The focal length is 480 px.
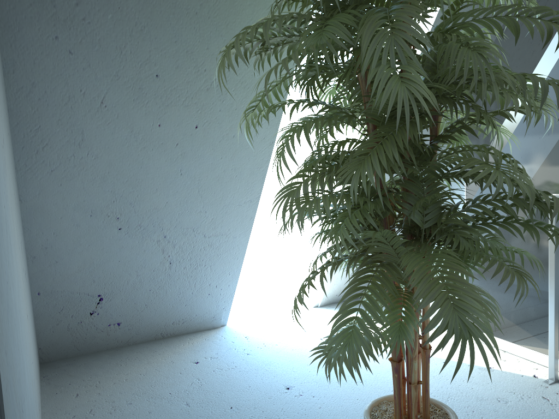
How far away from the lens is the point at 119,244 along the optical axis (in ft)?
7.81

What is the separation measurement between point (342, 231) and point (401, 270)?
0.24 metres

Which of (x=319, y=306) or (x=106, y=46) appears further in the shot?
(x=319, y=306)

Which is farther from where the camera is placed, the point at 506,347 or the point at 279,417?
the point at 506,347

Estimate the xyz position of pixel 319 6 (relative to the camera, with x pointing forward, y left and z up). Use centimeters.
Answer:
(140, -12, 59)

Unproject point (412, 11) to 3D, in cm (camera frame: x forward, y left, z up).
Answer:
(107, -29, 44)

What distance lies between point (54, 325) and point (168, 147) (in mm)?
1228

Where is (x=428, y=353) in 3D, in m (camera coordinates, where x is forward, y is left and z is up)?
(1.47, -0.45, -0.44)

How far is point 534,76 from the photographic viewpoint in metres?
1.13

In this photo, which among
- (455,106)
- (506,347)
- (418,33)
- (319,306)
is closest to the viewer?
(418,33)

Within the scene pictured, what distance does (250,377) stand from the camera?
2420 mm

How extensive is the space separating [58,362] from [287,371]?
1.32m

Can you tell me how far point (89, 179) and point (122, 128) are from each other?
0.93ft

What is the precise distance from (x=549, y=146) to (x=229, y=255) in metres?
1.72

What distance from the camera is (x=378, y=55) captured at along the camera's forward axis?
1.07 meters

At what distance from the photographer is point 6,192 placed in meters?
1.18

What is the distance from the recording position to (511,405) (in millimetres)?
2027

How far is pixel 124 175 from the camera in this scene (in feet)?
6.98

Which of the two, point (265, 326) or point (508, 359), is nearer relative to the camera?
point (508, 359)

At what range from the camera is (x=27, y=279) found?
209cm

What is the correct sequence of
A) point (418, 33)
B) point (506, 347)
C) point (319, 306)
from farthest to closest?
point (319, 306) → point (506, 347) → point (418, 33)

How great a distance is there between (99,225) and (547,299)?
85.2 inches

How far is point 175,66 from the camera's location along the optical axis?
74.4 inches
